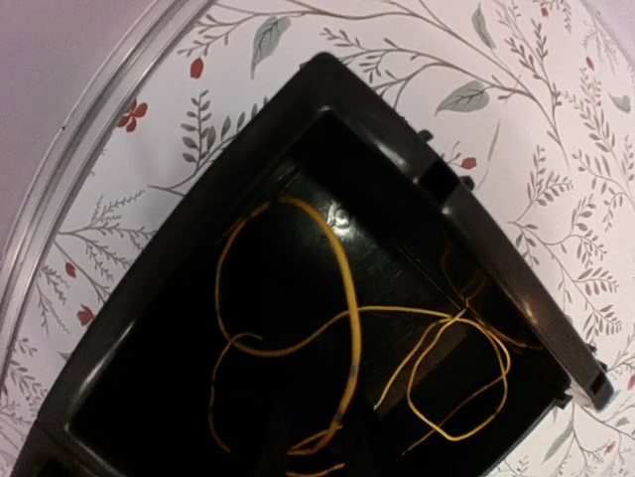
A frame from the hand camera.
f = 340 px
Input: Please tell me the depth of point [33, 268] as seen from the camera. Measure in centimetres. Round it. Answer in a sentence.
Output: Relative to the camera, point [33, 268] sits at a depth of 16 centimetres.
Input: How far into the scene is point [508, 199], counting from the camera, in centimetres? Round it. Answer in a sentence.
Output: Along the camera's viewing axis, point [508, 199] is 15 centimetres out.
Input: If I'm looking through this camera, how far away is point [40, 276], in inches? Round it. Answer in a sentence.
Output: The range from the camera to point [40, 276] is 5 inches.
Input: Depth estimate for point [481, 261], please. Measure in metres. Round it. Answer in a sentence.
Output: Point [481, 261] has a depth from the camera of 0.07 metres.
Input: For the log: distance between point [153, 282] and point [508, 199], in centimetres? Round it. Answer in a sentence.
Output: Point [153, 282] and point [508, 199] sit about 16 centimetres from each other.
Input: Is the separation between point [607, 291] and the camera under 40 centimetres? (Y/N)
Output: Y
